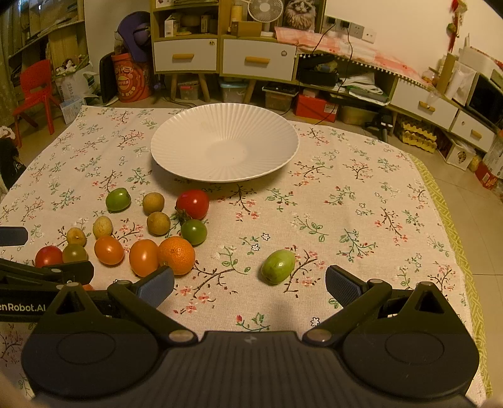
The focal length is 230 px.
Operator: If the orange tomato at 144,262 were slid sideways to the farther side edge of the photo, which edge would it reach, left or right?
(a) right
(b) left
Robot: a
Operator: Would panning the wrist camera slightly right bring the orange tomato at 144,262 nearer the image centre?
(a) no
(b) yes
Robot: a
